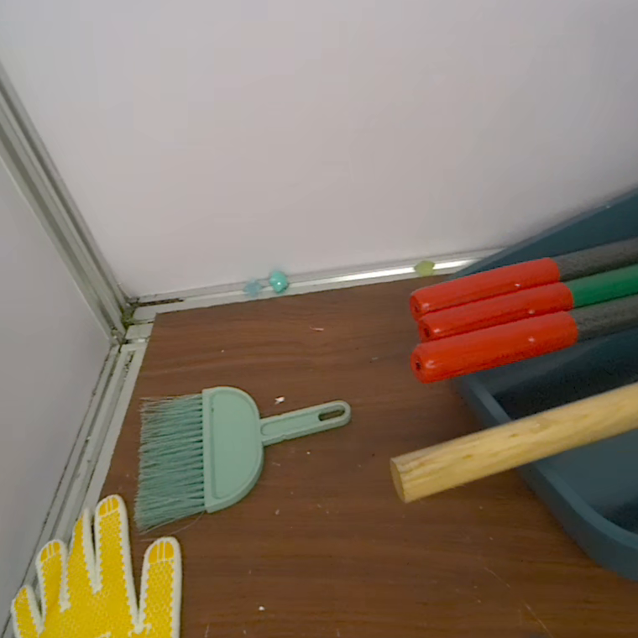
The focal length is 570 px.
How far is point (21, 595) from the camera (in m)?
0.46
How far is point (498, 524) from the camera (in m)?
0.39
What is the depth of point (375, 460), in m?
0.45
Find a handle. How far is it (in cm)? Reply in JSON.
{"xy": [321, 417], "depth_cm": 49.1}
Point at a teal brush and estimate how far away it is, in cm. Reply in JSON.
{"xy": [204, 435], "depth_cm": 50.2}
